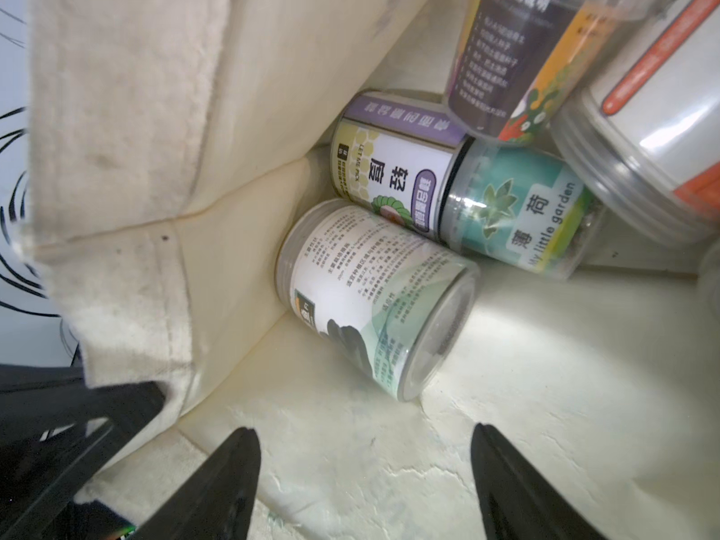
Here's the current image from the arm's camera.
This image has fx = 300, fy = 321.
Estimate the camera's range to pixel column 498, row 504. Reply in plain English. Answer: Relative to the camera, pixel column 498, row 504 sits at a depth of 7.8 cm.
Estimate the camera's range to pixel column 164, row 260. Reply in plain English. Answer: Relative to the camera, pixel column 164, row 260 sits at a depth of 9.1 cm.
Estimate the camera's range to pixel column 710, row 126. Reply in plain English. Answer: Relative to the camera, pixel column 710, row 126 sits at a depth of 9.5 cm.
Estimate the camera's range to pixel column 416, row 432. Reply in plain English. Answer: Relative to the camera, pixel column 416, row 432 sits at a depth of 18.1 cm.
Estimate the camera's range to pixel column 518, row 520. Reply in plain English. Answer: Relative to the camera, pixel column 518, row 520 sits at a depth of 6.9 cm.
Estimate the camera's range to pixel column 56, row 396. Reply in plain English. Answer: Relative to the camera, pixel column 56, row 396 sits at a depth of 9.6 cm.
